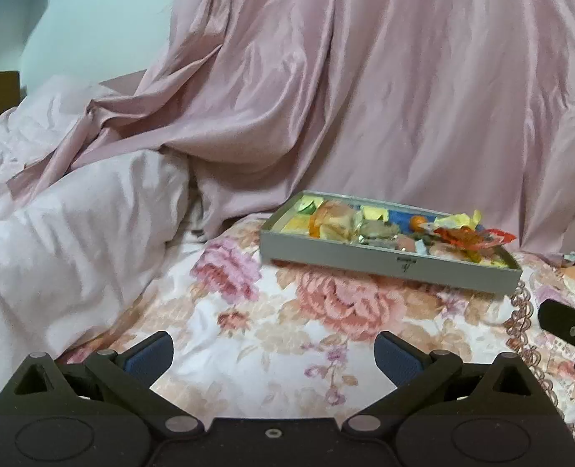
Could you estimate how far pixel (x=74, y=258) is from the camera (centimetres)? about 26.1 cm
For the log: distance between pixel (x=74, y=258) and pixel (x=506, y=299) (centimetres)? about 53.0 cm
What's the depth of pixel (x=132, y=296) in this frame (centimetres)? about 34.2 cm
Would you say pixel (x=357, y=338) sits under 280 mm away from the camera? nope
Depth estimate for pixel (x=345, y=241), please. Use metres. about 0.379 m
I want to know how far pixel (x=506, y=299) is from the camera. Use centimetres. about 34.6 cm
